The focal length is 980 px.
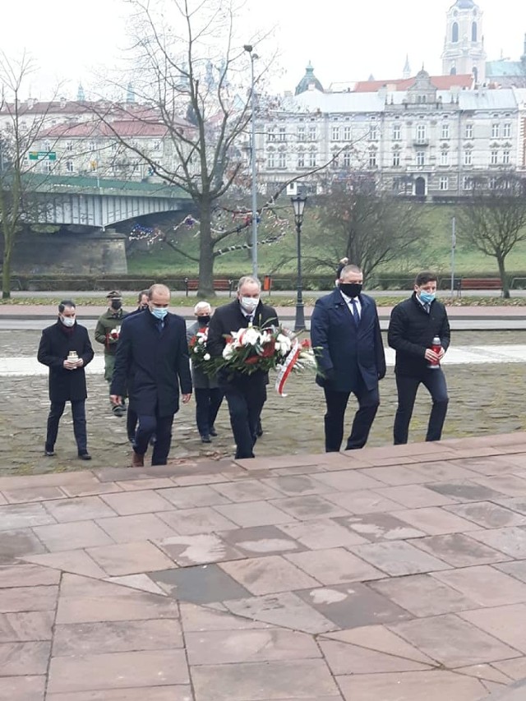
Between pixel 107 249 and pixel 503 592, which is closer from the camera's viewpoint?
pixel 503 592

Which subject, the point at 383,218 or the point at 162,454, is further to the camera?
the point at 383,218

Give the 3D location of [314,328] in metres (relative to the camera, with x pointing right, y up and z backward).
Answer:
(0.45, 0.19, -8.50)

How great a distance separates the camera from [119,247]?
6906 centimetres

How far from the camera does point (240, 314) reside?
8602mm

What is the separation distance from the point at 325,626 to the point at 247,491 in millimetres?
2590

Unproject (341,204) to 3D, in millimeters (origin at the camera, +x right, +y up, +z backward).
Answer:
(3718, 6930, -46469)

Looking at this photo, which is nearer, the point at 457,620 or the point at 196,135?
the point at 457,620

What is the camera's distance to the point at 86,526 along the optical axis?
643 cm

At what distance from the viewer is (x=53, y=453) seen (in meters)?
9.68

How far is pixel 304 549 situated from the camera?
5.90 metres

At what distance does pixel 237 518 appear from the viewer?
258 inches

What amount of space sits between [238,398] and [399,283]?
4184 cm

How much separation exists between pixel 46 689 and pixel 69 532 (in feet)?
7.36

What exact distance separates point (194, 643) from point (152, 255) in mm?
73267

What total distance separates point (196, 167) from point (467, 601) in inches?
2676

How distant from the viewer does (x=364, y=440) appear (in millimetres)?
8906

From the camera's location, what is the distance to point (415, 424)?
1132cm

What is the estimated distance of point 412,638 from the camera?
4.62 meters

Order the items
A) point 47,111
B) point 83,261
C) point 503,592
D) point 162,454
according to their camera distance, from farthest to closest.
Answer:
point 83,261 → point 47,111 → point 162,454 → point 503,592

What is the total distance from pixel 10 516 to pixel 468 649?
3.45 meters

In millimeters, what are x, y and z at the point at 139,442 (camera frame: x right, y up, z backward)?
(-1054, -784, -8359)

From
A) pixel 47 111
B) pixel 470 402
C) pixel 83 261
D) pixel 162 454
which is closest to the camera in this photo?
pixel 162 454
